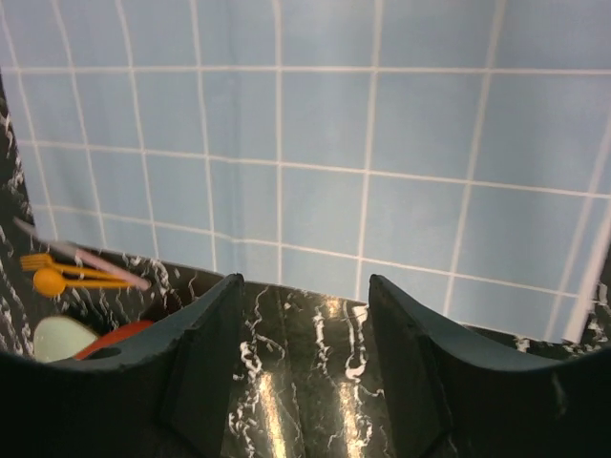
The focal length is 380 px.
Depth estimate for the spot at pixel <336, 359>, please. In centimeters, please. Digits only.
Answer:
40.4
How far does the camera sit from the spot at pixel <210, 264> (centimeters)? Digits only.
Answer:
42.1
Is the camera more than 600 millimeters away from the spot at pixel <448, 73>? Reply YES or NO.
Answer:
NO
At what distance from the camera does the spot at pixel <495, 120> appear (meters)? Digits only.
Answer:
0.276
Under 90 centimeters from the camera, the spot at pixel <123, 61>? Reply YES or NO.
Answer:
YES
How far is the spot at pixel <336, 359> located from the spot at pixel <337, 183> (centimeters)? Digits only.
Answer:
19.3
